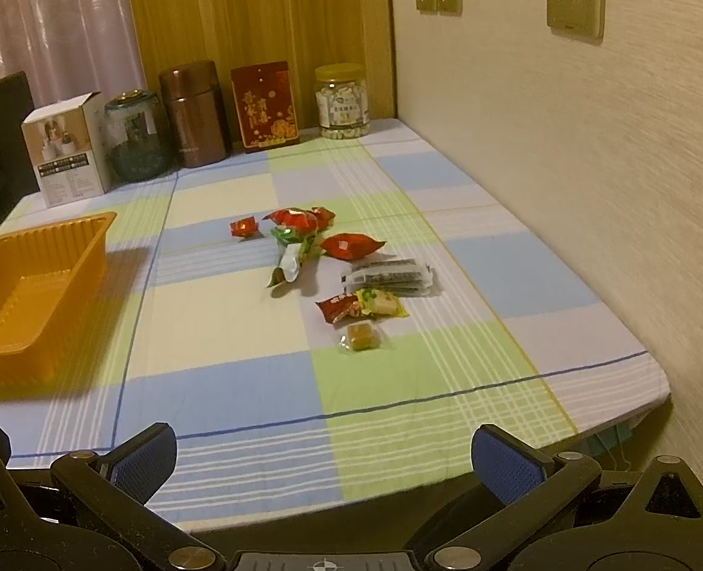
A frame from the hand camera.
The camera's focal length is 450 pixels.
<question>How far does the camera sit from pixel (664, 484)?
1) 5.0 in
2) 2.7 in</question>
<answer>2) 2.7 in</answer>
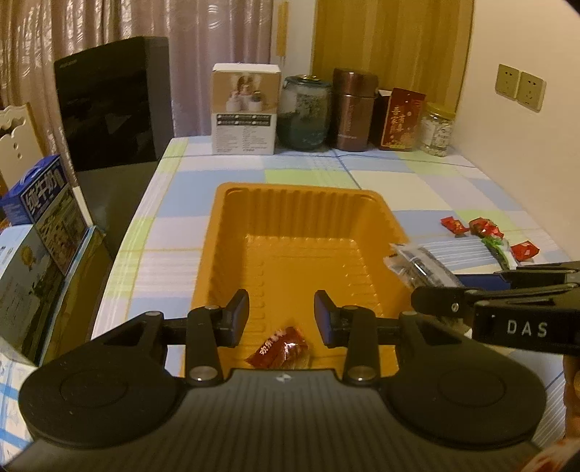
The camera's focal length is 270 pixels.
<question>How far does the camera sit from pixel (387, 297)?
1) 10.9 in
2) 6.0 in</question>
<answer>1) 10.9 in</answer>
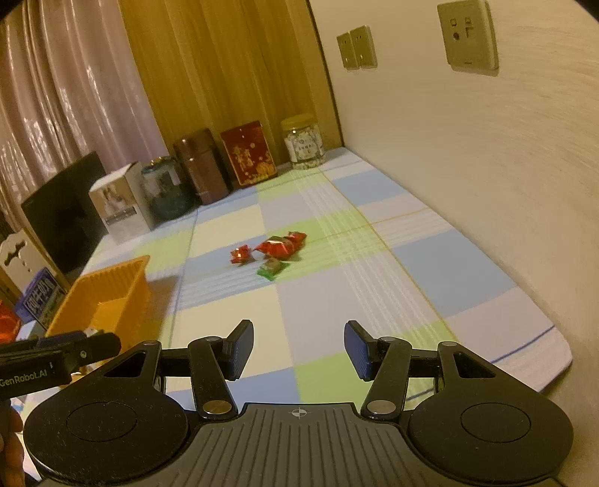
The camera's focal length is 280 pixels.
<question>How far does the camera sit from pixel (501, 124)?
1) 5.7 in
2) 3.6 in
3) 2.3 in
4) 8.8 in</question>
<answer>4) 8.8 in</answer>
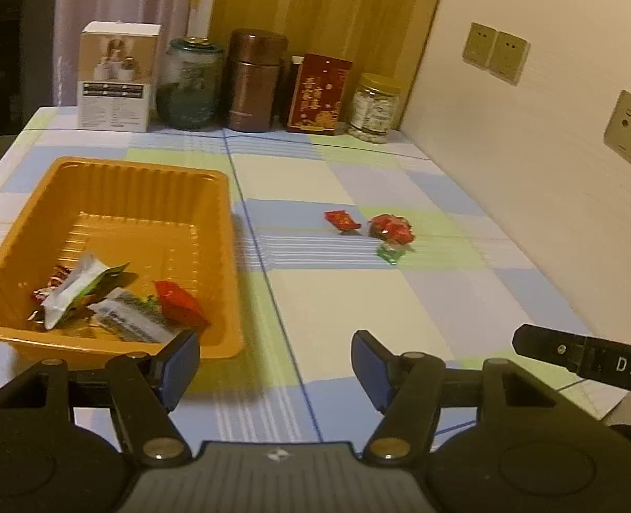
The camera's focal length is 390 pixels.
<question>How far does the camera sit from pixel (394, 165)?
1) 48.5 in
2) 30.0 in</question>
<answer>2) 30.0 in</answer>
